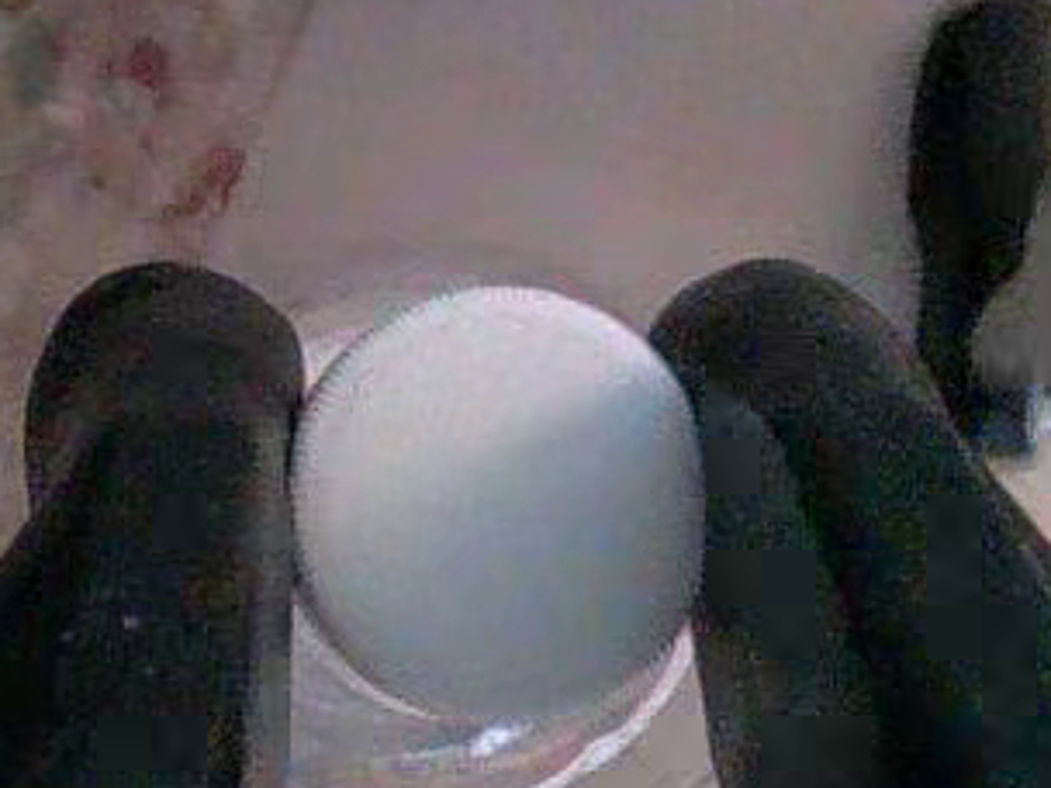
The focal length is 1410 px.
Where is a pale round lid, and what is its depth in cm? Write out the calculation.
Position in the image: (499, 478)
Opposite edges: (497, 288), (497, 717)
Span in pixels = 717 - 288 = 429 px
Physical span ≈ 2.6 cm
Distance = focal length * physical span / span in pixels = 1410 * 2.6 / 429 = 8.5 cm
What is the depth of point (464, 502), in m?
0.087
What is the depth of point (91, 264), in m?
0.683
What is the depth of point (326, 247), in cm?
66.2
